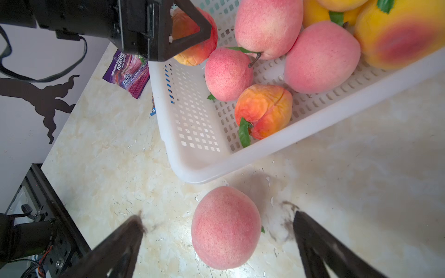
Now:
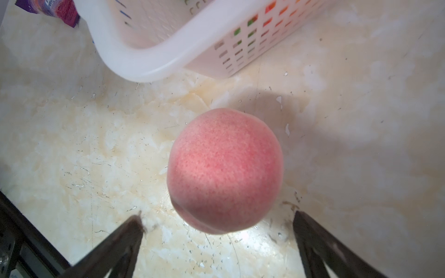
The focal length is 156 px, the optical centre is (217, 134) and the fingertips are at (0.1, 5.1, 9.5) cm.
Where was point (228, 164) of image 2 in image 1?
[225, 229]
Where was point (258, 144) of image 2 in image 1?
[242, 219]
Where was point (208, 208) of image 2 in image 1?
[212, 251]
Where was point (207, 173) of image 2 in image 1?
[214, 232]
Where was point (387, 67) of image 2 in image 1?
[337, 171]
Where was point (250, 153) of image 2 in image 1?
[237, 224]
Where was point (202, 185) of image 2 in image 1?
[211, 238]
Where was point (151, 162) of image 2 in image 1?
[177, 206]
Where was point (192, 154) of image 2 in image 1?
[207, 219]
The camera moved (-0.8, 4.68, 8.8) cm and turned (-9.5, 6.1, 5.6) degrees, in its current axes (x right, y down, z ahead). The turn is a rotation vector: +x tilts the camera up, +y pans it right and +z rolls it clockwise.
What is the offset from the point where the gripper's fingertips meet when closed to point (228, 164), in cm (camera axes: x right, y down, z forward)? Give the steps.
Match in image 1: (225, 229)
Lens distortion: small, but non-square pixels can throw off triangulation
Estimated depth ≈ 8.0 cm
Right of the camera = (x - centre x) * depth / focal length = (228 - 217) * 8.0 / 156 = 0.6 cm
Down from the camera = (y - centre y) * depth / focal length = (164 - 134) * 8.0 / 156 = 1.5 cm
Offset = (right, down, depth) - fingertips = (0.6, 1.5, 8.0) - (0.1, 5.1, 9.5) = (0.5, -3.6, -1.5) cm
Is that point where the fingertips would close? no
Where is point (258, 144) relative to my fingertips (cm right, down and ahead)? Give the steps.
Match in image 1: (242, 219)
Lens distortion: small, but non-square pixels can throw off triangulation
Estimated depth ≈ 8.7 cm
Right of the camera = (x - centre x) * depth / focal length = (258 - 217) * 8.7 / 156 = 2.3 cm
Down from the camera = (y - centre y) * depth / focal length = (144 - 134) * 8.7 / 156 = 0.6 cm
Offset = (right, down, depth) - fingertips = (2.3, 0.6, 8.7) - (0.1, 5.1, 9.5) = (2.2, -4.5, -0.8) cm
Is that point where the fingertips would close? no
